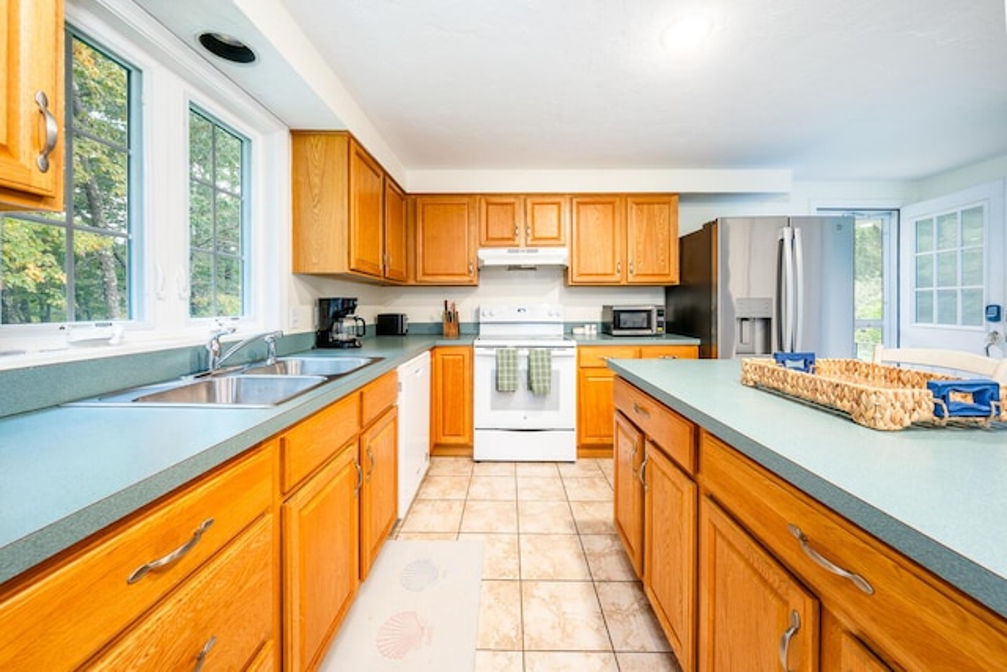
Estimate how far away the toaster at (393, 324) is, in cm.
343.6
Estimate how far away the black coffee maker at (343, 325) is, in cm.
247.1
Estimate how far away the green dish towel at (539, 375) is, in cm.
292.2
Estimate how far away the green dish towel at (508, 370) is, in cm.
292.6
